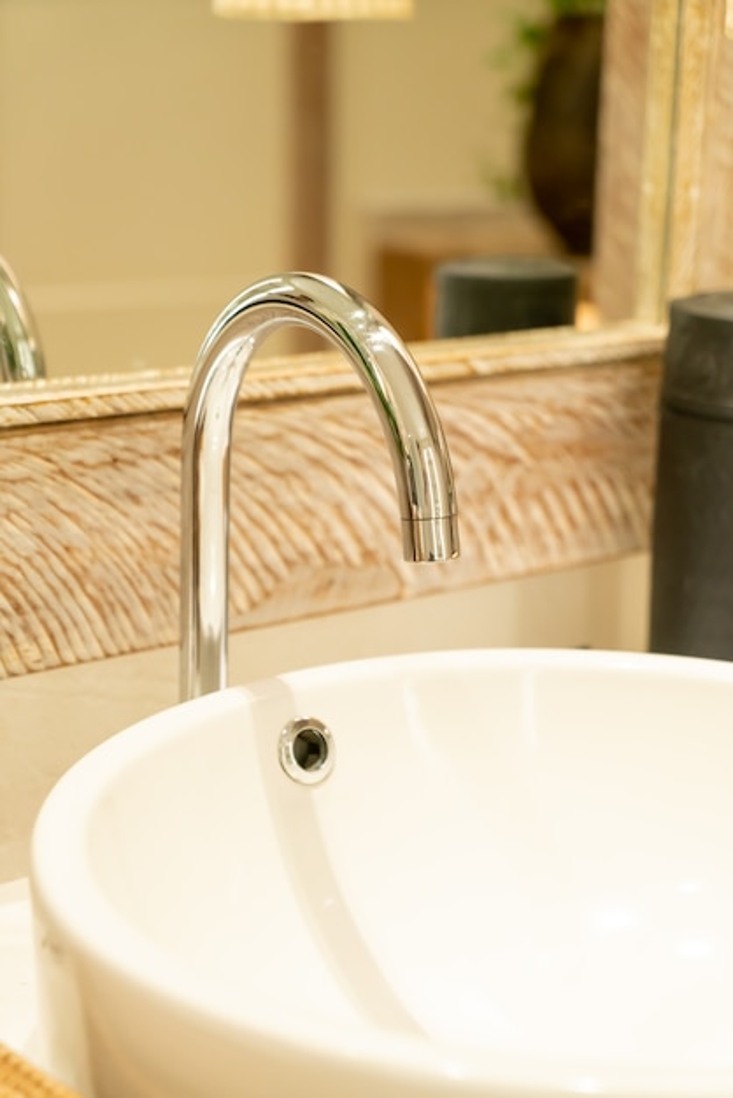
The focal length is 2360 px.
the chrome faucet at (x=216, y=442) z distance from camera - 113 centimeters.
width (the chrome faucet at (x=216, y=442)) - 14 centimeters.
